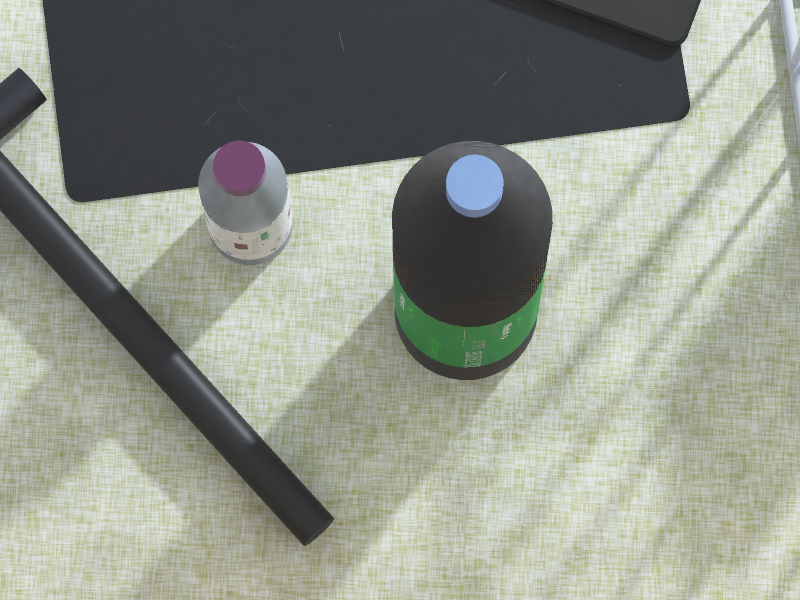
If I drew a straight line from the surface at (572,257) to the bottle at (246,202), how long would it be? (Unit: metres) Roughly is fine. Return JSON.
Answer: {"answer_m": 0.2}
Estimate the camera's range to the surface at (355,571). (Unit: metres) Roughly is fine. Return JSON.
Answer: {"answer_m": 2.0}
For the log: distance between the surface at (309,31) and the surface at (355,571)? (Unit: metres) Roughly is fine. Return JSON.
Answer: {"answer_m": 0.3}
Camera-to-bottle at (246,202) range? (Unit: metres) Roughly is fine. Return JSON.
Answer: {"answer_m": 2.0}
